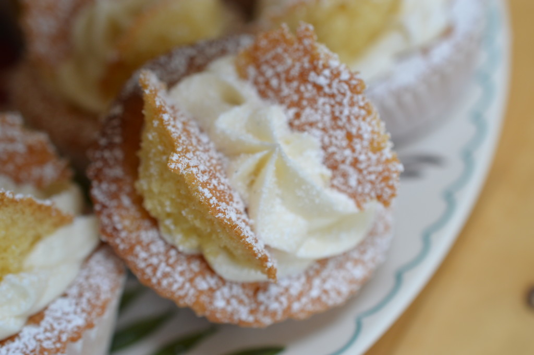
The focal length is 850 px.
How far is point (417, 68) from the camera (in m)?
0.23
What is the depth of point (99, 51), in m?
0.24
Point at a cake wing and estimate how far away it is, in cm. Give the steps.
Pixel: (191, 181)
Edges: (140, 79), (269, 278)
Span in pixels = sqrt((269 - 140)**2 + (278 - 79)**2) = 237 px
Physical span ~ 4.9 cm
Distance from the camera = focal length * physical span / span in pixels = 850 * 4.9 / 237 = 17.6 cm
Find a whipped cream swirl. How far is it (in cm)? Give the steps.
Pixel: (270, 175)
Edges: (203, 72), (324, 257)
Span in pixels = sqrt((324 - 203)**2 + (257 - 72)**2) = 221 px
Physical span ~ 4.8 cm
Distance from the camera = focal length * physical span / span in pixels = 850 * 4.8 / 221 = 18.5 cm
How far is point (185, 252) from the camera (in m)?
0.18
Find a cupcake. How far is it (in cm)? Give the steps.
Pixel: (246, 179)
Edges: (101, 134), (391, 222)
Span in pixels = sqrt((391 - 101)**2 + (222 - 134)**2) = 303 px
Physical span ~ 6.6 cm
Distance from the camera = focal length * physical span / span in pixels = 850 * 6.6 / 303 = 18.5 cm
